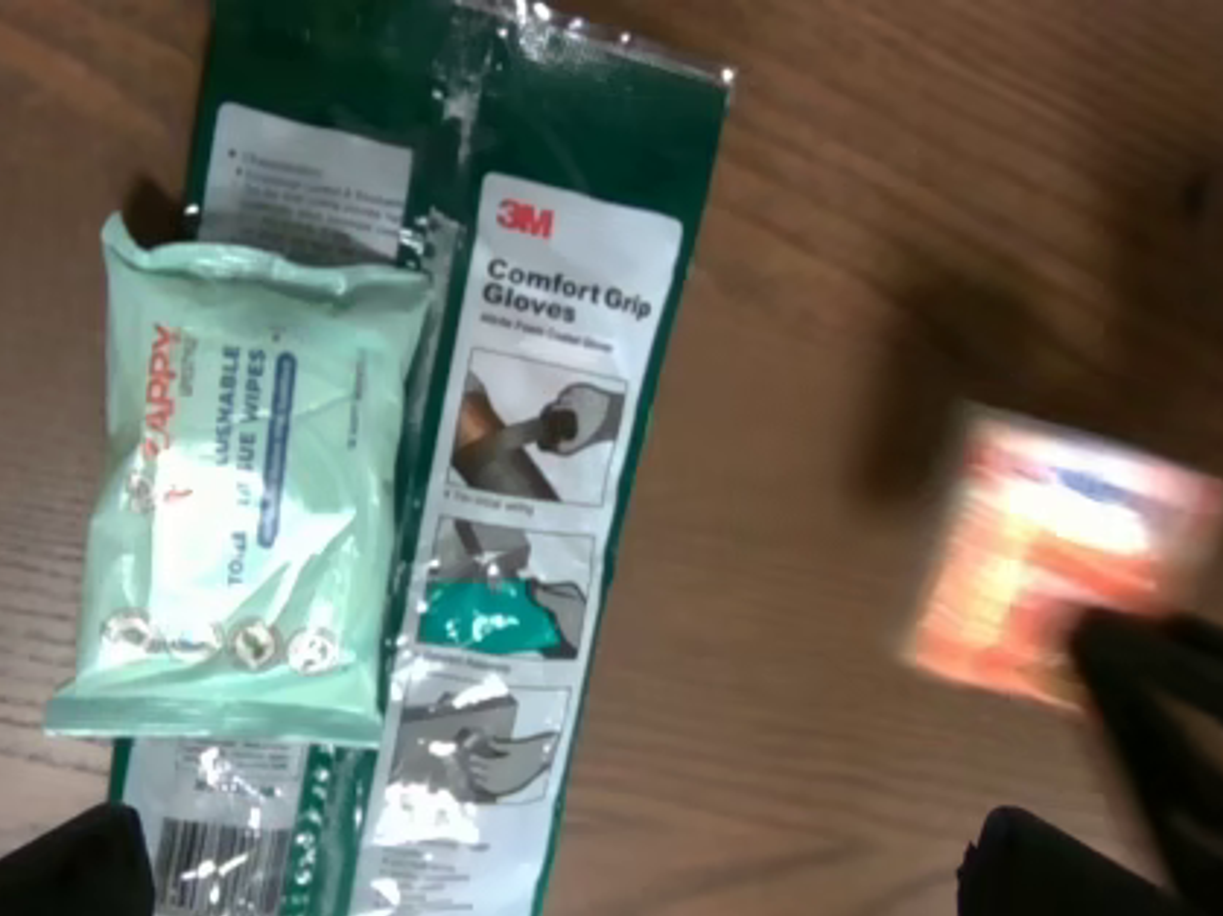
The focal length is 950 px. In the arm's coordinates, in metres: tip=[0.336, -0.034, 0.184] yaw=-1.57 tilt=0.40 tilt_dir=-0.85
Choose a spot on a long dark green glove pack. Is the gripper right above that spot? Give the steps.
Long dark green glove pack: pixel (468, 141)
Spot straight below the gripper: (360, 539)
Gap right in the picture ≈ 0.032 m
Gap up in the picture ≈ 0.102 m
Picture right, in the arm's axes = (cos(yaw), sin(yaw)) = (cos(-1.57), sin(-1.57)) = (0.001, -1.000)
Picture up, in the arm's axes = (-sin(yaw), cos(yaw)) = (1.000, 0.001)
Move = gap right × picture right + gap up × picture up = 0.032 × (0.001, -1.000) + 0.102 × (1.000, 0.001) = (0.102, -0.032) m
New position = tip + move = (0.336, -0.034) + (0.102, -0.032) = (0.438, -0.066) m
Length of the move = √(0.102² + (-0.032)²) = 0.107 m
Lined up (within 0.02 m)? 0.107 ≥ 0.02, so no
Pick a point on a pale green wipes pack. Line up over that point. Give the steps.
Pale green wipes pack: pixel (261, 345)
Spot straight below the gripper: (360, 539)
Gap right in the picture ≈ -0.023 m
Gap up in the picture ≈ 0.049 m
Picture right, in the arm's axes = (cos(yaw), sin(yaw)) = (cos(-1.57), sin(-1.57)) = (0.001, -1.000)
Picture up, in the arm's axes = (-sin(yaw), cos(yaw)) = (1.000, 0.001)
Move = gap right × picture right + gap up × picture up = -0.023 × (0.001, -1.000) + 0.049 × (1.000, 0.001) = (0.049, 0.023) m
New position = tip + move = (0.336, -0.034) + (0.049, 0.023) = (0.385, -0.011) m
Length of the move = √(0.049² + 0.023²) = 0.054 m
Lined up already (within 0.02 m)? 0.054 ≥ 0.02, so no
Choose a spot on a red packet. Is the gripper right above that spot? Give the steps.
Red packet: pixel (1084, 526)
Spot straight below the gripper: (360, 539)
Gap right in the picture ≈ 0.175 m
Gap up in the picture ≈ 0.007 m
Picture right, in the arm's axes = (cos(yaw), sin(yaw)) = (cos(-1.57), sin(-1.57)) = (0.001, -1.000)
Picture up, in the arm's axes = (-sin(yaw), cos(yaw)) = (1.000, 0.001)
Move = gap right × picture right + gap up × picture up = 0.175 × (0.001, -1.000) + 0.007 × (1.000, 0.001) = (0.007, -0.175) m
New position = tip + move = (0.336, -0.034) + (0.007, -0.175) = (0.343, -0.209) m
Length of the move = √(0.007² + (-0.175)²) = 0.175 m
Lined up (within 0.02 m)? 0.175 ≥ 0.02, so no
